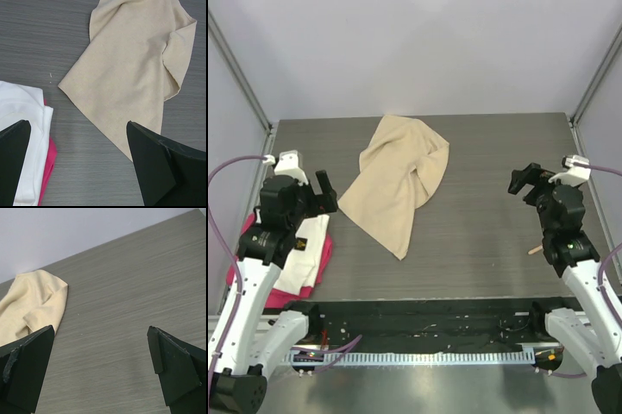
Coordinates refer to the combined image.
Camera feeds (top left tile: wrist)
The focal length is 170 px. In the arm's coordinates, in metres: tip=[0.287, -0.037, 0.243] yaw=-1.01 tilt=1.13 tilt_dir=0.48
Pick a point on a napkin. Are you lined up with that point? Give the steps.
Napkin: pixel (133, 73)
Going straight down, the gripper lands at: (61, 137)
Error right in the image ≈ 0.177 m
Error up in the image ≈ 0.162 m
Image right, in the arm's axes = (cos(yaw), sin(yaw)) = (cos(-1.01), sin(-1.01)) = (0.532, -0.847)
Image up, in the arm's axes = (-sin(yaw), cos(yaw)) = (0.847, 0.532)
Move = error right × image right + error up × image up = 0.177 × (0.532, -0.847) + 0.162 × (0.847, 0.532) = (0.231, -0.064) m
New position = tip + move = (0.287, -0.037) + (0.231, -0.064) = (0.518, -0.101) m
Length of the move = √(0.231² + (-0.064)²) = 0.240 m
Lined up (within 0.02 m)? 0.240 ≥ 0.02, so no
